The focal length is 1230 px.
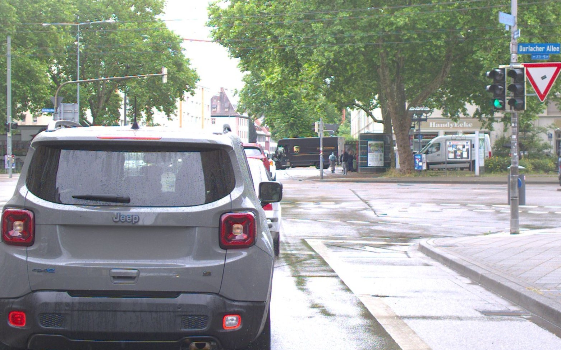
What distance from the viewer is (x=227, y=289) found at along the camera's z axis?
7.03m

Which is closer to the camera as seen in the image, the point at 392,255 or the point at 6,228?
the point at 6,228

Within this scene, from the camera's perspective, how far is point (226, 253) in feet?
23.3

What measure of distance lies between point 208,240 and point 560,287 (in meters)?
7.10

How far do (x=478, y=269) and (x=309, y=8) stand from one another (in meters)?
50.9

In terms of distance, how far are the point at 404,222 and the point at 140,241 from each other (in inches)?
791

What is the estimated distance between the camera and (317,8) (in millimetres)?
63808

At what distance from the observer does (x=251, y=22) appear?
66666 mm

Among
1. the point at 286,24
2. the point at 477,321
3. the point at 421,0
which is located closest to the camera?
the point at 477,321

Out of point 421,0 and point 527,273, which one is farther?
point 421,0

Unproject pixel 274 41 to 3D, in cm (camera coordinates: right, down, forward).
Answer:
(-31, -722, 6707)

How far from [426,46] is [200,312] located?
5905 cm

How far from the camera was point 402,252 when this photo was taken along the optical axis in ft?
63.4

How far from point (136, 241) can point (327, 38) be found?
57.4 metres

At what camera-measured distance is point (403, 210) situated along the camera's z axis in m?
30.3

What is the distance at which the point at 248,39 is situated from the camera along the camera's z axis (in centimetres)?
6720

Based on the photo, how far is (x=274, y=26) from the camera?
67463 mm

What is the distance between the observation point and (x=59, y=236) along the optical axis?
703 cm

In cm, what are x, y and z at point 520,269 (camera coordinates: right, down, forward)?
(292, 115, 1496)

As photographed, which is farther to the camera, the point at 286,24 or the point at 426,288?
the point at 286,24

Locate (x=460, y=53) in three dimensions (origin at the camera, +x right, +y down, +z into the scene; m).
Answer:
(10.21, -6.84, 69.80)

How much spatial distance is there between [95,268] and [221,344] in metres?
0.84

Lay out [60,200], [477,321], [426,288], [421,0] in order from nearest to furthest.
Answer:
[60,200] < [477,321] < [426,288] < [421,0]
